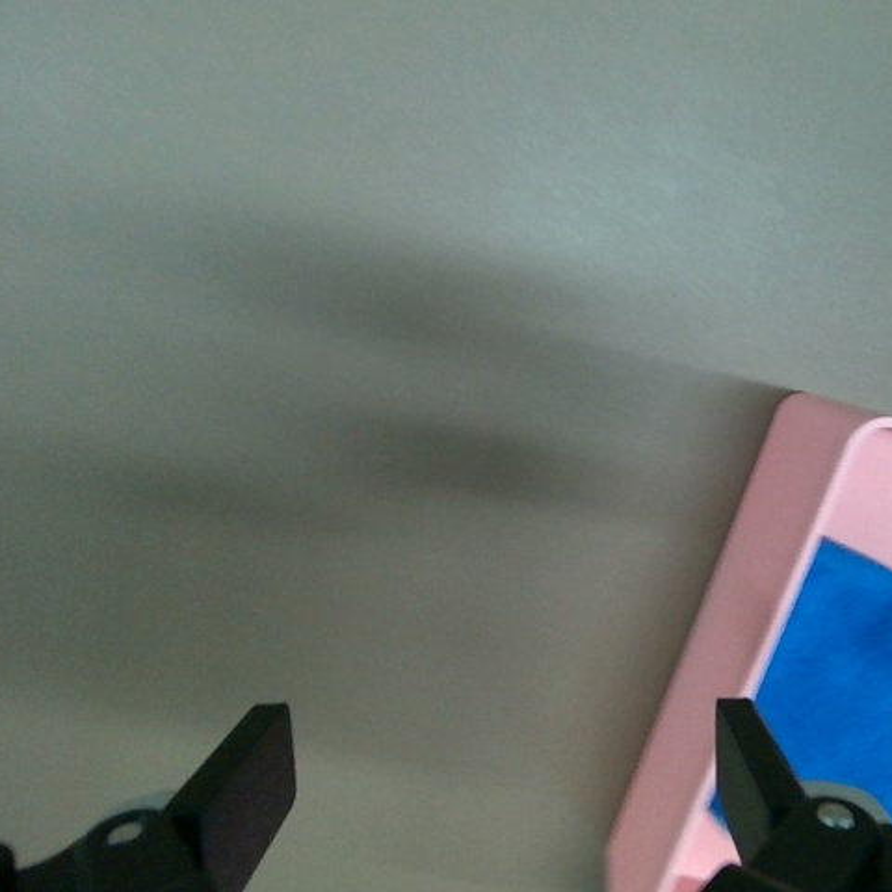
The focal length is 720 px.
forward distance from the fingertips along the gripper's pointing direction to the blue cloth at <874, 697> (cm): 20.3
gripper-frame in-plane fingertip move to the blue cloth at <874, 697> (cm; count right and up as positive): 18.2, -9.6
